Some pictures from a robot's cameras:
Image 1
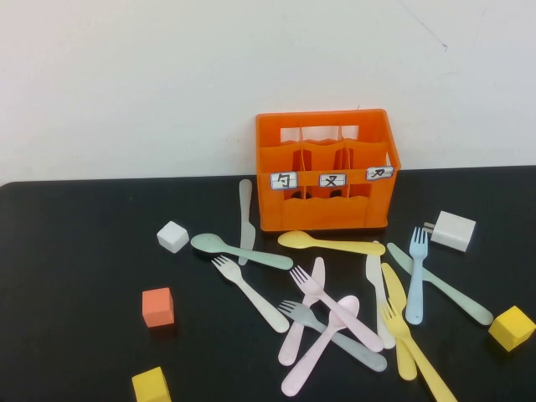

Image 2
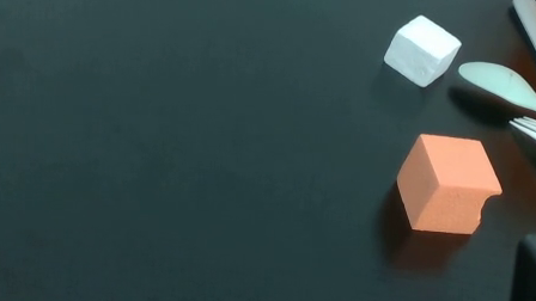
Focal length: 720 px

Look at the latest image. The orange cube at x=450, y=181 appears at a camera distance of 36.0 cm.
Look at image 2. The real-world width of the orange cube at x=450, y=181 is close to 6.0 cm.
